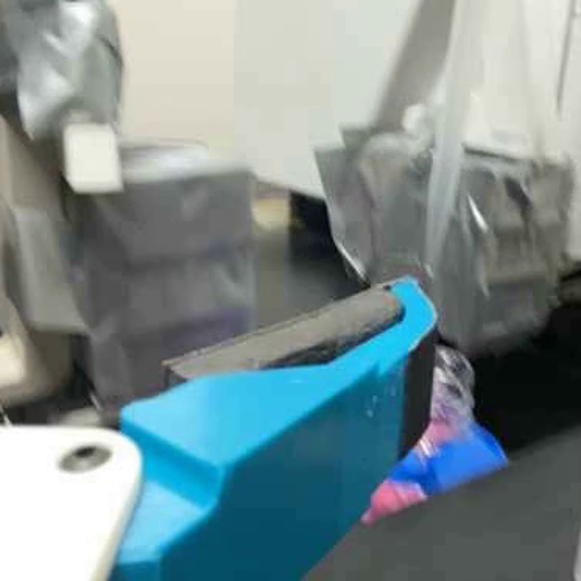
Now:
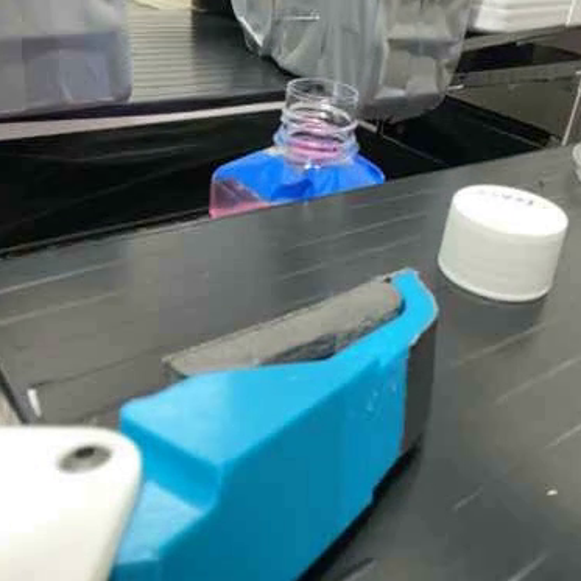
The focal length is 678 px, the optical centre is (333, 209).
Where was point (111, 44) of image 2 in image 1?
[238, 320]
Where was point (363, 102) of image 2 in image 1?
[467, 340]
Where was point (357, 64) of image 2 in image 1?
[459, 305]
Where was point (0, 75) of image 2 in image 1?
[143, 356]
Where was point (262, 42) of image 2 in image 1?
[362, 272]
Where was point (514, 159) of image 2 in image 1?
out of view
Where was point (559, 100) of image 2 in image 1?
out of view
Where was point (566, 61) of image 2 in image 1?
out of view
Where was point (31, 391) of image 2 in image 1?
out of view
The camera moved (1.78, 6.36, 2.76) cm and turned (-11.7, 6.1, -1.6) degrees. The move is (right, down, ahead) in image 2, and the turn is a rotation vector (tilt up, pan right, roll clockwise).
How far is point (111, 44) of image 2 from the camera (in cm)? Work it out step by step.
Match in image 1: (238, 320)
Lens distortion: small
With the camera's turn undone = (238, 320) rotated by (11.7, -6.1, 1.6) degrees = (163, 178)
Parallax in y = 178 - 44 = 134 px
Pixels from centre = 178 - 209 = -31 px
Depth = (focal length * move down - pixels from centre * move ahead) / parallax = (678 * 6.36 - (-31) * 2.76) / 134 = (4312.08 - (-85.56)) / 134 = 4397.64 / 134 = 32.8 cm
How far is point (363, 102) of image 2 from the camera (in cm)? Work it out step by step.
Match in image 1: (467, 340)
Lens distortion: small
With the camera's turn undone = (467, 340) rotated by (11.7, -6.1, 1.6) degrees = (390, 202)
Parallax in y = 202 - 102 = 100 px
Pixels from centre = 202 - 209 = -7 px
Depth = (focal length * move down - pixels from centre * move ahead) / parallax = (678 * 6.36 - (-7) * 2.76) / 100 = (4312.08 - (-19.32)) / 100 = 4331.4 / 100 = 43.3 cm
